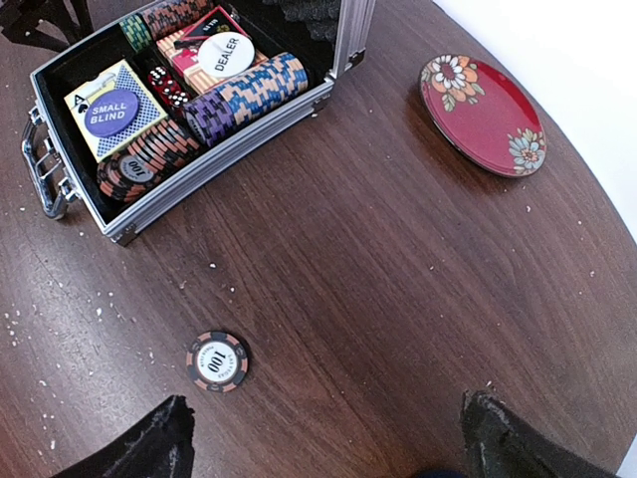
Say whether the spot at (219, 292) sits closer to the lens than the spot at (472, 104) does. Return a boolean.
true

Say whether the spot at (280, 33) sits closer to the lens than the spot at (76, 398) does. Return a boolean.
false

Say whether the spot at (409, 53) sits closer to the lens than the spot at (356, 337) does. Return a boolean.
false

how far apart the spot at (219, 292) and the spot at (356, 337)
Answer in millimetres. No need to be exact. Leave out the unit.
98

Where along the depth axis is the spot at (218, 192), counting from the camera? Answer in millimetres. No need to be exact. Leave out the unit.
240

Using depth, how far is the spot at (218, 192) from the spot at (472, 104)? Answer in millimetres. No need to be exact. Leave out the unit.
266

